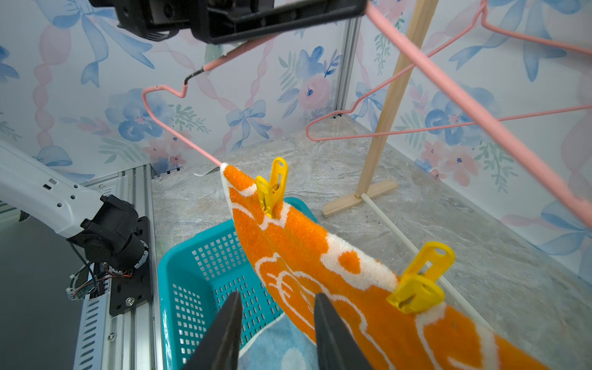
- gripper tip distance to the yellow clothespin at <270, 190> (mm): 80
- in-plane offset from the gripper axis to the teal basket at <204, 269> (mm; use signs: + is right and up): -147, -213
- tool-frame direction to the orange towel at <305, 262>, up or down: down
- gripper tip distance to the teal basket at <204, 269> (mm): 337
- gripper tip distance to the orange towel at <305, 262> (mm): 79
